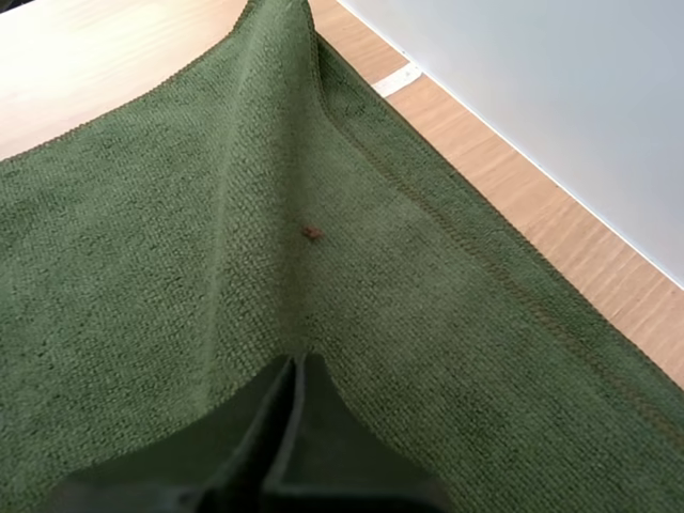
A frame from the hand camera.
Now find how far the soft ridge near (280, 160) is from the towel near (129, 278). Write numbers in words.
eighty-two millimetres

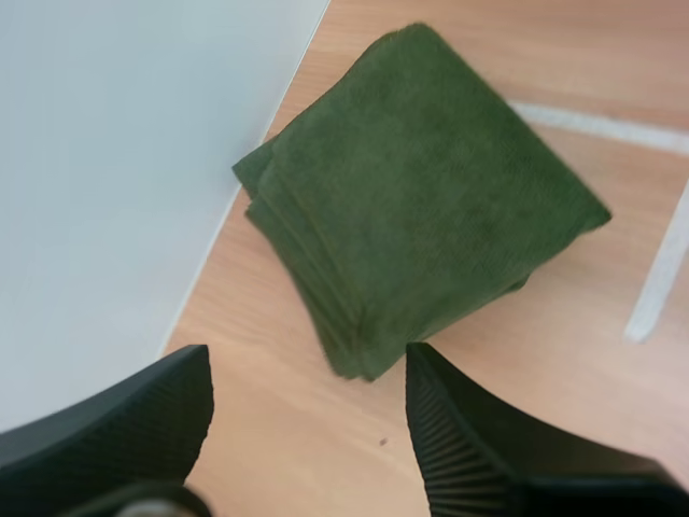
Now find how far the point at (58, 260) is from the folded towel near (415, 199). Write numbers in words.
two hundred twenty millimetres

